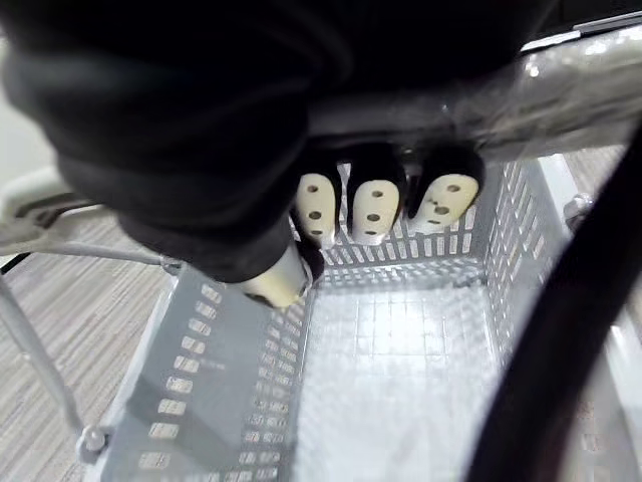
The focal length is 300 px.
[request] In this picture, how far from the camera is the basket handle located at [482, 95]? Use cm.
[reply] Looks like 6.4 centimetres.
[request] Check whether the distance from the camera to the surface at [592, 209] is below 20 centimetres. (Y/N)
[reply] Y
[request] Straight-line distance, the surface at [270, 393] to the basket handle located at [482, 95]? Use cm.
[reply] About 29.9 centimetres.
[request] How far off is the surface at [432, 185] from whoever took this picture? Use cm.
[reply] I'd estimate 7.8 centimetres.
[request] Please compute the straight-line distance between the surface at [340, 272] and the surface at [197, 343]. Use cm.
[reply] roughly 21.2 centimetres
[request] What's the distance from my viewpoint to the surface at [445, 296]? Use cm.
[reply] Estimated at 34.3 centimetres.
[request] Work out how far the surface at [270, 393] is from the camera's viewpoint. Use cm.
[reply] Its depth is about 29.7 centimetres.
